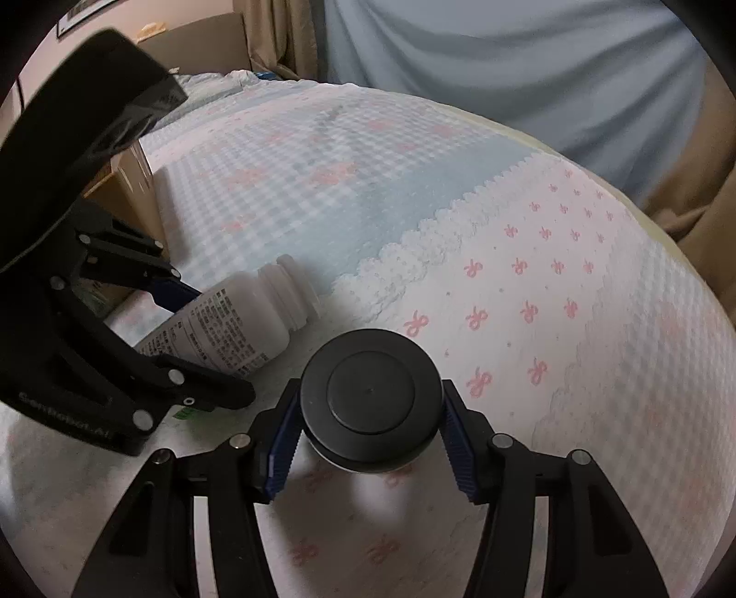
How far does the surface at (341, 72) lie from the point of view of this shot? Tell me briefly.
Approximately 30.2 in.
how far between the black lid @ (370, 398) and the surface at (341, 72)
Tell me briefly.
Straight line: 45.1 in.
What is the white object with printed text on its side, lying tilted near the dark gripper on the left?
A white plastic bottle
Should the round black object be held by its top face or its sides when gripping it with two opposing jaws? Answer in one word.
Sides
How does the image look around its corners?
The corners are darkened by a rounded black border, as with a wide-angle lens.
